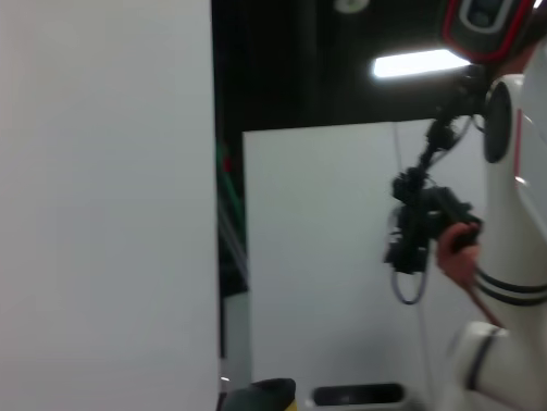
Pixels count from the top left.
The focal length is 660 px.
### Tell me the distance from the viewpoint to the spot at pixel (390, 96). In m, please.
4.146 m

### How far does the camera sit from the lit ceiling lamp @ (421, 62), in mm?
3830 mm

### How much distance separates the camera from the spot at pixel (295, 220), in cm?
151.8 cm

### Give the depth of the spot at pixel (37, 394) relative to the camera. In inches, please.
33.9 in

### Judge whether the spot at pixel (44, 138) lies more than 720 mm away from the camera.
yes

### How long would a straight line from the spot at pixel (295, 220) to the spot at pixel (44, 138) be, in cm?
67.2 cm

